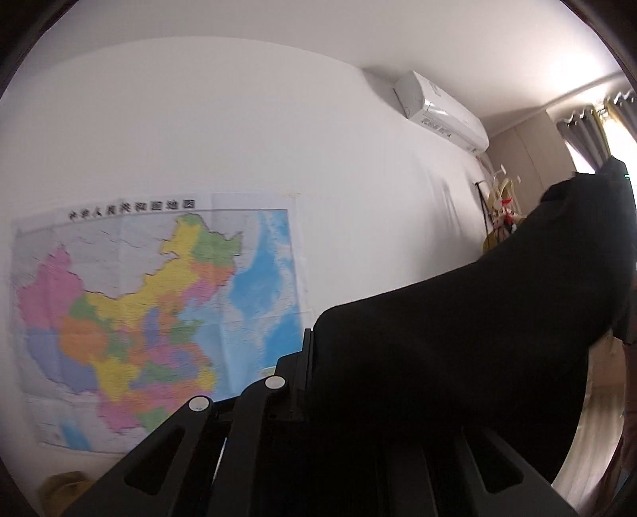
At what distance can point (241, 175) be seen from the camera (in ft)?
1.724

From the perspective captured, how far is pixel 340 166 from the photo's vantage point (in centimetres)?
66.9

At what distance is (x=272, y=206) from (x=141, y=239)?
0.993 ft

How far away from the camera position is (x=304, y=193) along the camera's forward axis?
59.5 centimetres

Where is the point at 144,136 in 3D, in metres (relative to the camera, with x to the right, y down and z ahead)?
(-0.422, -0.328, 0.420)

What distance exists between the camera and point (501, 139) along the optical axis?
1.434 metres

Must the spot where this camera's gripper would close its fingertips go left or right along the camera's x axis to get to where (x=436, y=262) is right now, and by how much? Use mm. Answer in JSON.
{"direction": "right", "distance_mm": 422}

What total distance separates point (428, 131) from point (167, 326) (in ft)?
4.428

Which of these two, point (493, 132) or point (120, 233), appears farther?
point (493, 132)

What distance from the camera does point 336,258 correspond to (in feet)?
1.976

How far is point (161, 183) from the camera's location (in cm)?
43.7

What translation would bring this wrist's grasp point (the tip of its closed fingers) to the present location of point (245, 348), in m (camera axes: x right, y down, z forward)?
(-0.145, 0.124, 0.336)

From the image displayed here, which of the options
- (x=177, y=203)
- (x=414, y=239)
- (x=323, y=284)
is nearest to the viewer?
(x=177, y=203)

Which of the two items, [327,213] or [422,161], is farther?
[422,161]

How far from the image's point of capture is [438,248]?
0.816 meters

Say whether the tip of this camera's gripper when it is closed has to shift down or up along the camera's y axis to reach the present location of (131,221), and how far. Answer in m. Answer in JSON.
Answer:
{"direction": "up", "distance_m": 0.137}

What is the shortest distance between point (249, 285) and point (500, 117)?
2.161 metres

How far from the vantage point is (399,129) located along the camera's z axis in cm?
88.1

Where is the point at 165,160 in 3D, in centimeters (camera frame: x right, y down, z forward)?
(-34.8, -25.2, 44.4)

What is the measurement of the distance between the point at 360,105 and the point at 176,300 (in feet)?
3.013

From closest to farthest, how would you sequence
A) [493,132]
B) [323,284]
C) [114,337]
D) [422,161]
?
1. [114,337]
2. [323,284]
3. [422,161]
4. [493,132]

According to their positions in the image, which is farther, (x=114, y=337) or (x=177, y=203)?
(x=177, y=203)

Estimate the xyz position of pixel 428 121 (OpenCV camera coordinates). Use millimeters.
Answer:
(566, -757, 985)

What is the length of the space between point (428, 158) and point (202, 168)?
92.9 cm

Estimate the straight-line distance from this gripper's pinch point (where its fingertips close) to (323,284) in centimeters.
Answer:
44.3

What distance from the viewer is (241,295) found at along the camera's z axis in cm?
48.5

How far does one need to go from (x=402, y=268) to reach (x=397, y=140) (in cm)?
53.8
